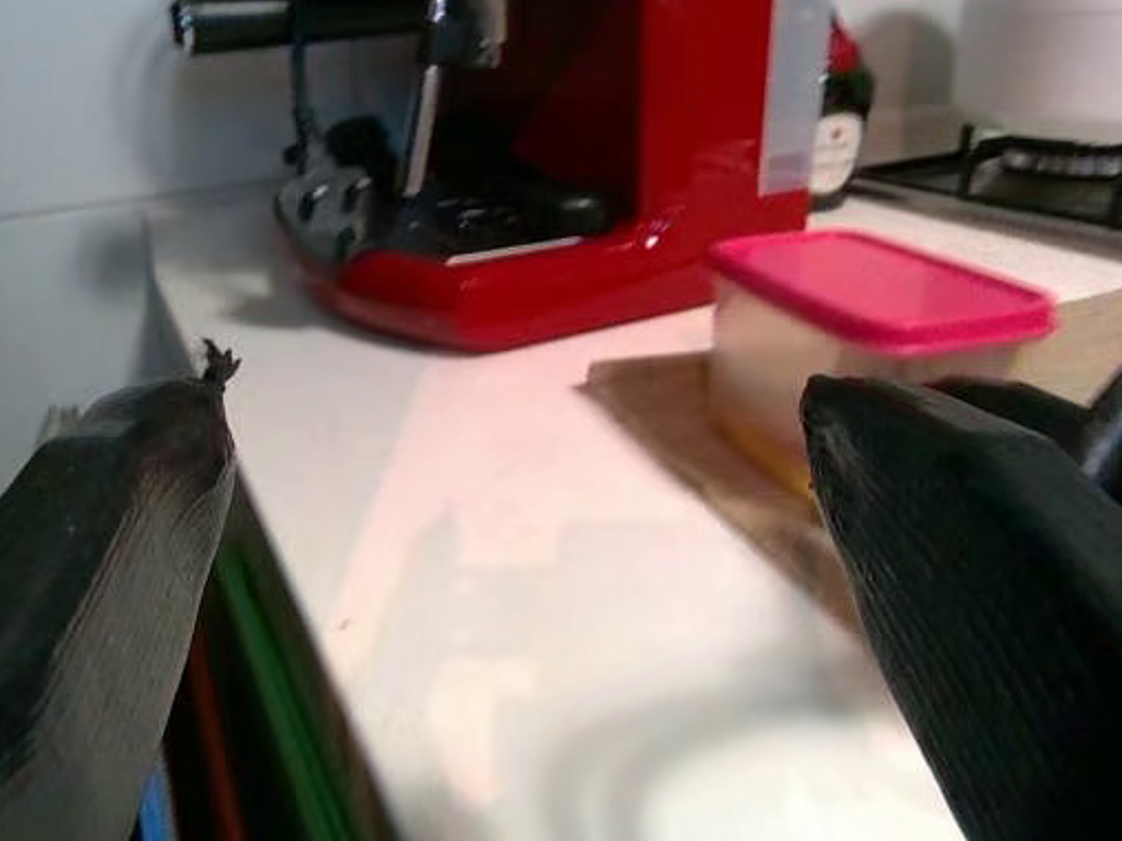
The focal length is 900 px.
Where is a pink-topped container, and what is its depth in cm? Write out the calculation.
Location: (813, 303)
Edge pixels: (712, 362), (1012, 362)
Size in the image = 1012 - 712 = 300 px
Real size ≈ 9.3 cm
Depth = focal length × real size / size in the image = 900 × 9.3 / 300 = 27.9 cm
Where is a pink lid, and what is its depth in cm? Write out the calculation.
Location: (882, 294)
Edge pixels: (720, 244), (1019, 339)
Size in the image = √((1019 - 720)² + (339 - 244)²) = 314 px
Real size ≈ 9.8 cm
Depth = focal length × real size / size in the image = 900 × 9.8 / 314 = 28.1 cm
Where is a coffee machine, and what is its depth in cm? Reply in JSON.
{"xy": [617, 16], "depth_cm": 42.3}
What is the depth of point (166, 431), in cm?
8.1
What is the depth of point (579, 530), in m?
0.285
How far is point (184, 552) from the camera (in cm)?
8.5
